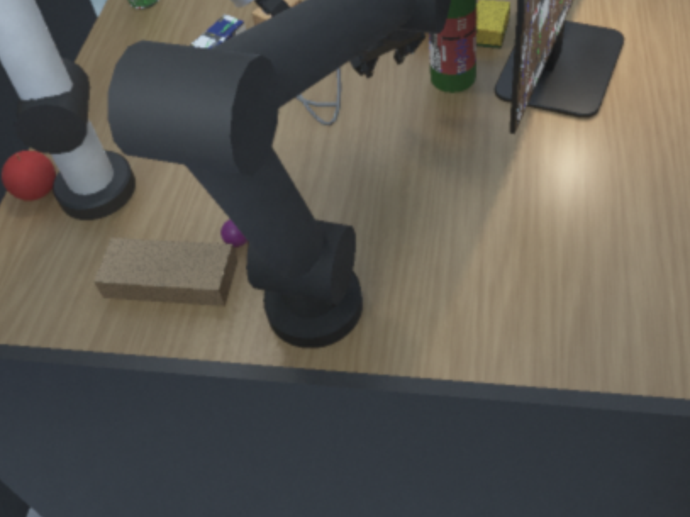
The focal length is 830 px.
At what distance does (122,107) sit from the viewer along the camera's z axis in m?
0.666

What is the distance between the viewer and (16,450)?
4.175ft

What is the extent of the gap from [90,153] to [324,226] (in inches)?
16.39

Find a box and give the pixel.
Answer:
(166, 272)

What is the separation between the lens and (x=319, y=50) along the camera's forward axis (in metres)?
0.791

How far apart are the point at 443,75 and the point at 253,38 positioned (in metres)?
0.654

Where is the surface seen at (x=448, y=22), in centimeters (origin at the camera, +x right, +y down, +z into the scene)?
(15.7, -35.7, 125.0)

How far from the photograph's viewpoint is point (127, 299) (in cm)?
118.1

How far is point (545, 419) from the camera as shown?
0.936 metres

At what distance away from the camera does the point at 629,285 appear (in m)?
1.107

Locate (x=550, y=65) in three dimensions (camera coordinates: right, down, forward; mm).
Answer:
(334, -315, 1344)

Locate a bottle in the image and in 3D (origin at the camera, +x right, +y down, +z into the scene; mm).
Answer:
(460,27), at (176, -352, 1257)

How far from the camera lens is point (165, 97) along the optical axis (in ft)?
2.143

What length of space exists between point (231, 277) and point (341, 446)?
0.925ft

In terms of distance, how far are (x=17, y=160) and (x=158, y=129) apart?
705 mm

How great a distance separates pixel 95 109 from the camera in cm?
143.4
